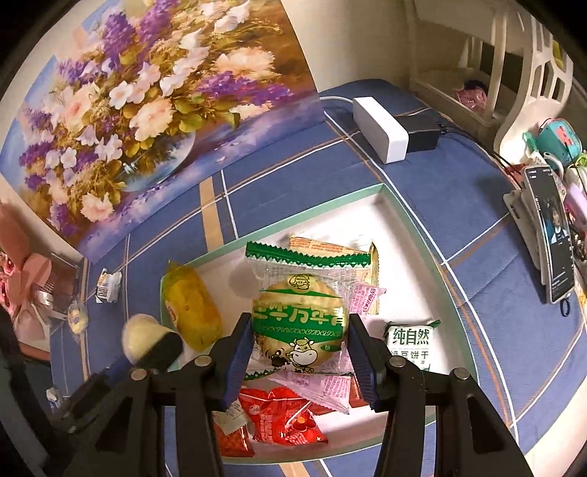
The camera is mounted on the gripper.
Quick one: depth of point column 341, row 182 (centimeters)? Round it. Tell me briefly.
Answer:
Along the camera's viewing axis, point column 341, row 182 is 27 cm out.
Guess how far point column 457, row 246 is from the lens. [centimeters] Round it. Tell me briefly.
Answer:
Point column 457, row 246 has a depth from the camera of 20 cm.
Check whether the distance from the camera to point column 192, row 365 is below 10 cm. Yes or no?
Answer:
yes
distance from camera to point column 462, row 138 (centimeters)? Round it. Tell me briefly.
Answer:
The z-distance from the camera to point column 462, row 138 is 25 cm.
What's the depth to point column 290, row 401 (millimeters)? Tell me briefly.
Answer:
The distance from the camera to point column 290, row 401 is 152 mm.
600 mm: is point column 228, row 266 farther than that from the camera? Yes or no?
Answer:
no
